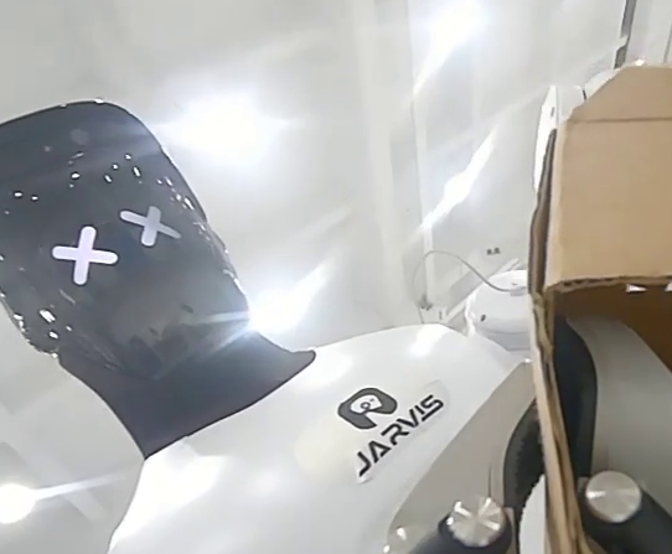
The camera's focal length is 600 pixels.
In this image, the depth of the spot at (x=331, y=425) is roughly 37.3 cm.
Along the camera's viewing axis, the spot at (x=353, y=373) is 42.2 cm out.
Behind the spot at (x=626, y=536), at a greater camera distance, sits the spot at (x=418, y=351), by 37.0 cm.
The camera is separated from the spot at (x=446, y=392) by 38.7 cm.
